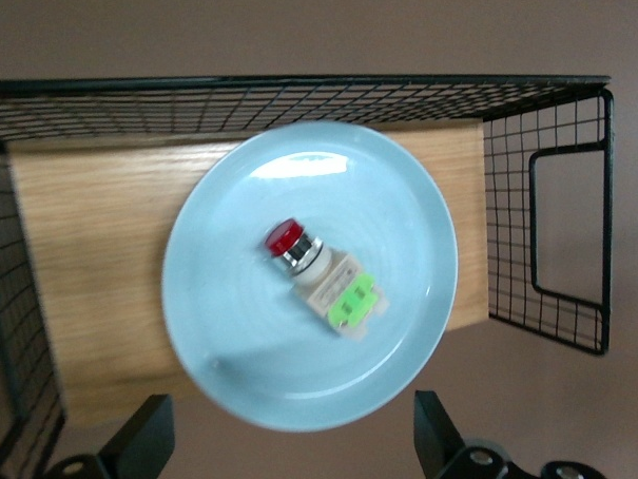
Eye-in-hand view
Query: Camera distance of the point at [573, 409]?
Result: Approx. 23.8 in
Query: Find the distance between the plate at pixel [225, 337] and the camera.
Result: Approx. 9.4 in
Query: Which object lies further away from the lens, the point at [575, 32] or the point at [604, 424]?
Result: The point at [604, 424]
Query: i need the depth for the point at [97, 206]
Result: Approx. 8.5 in
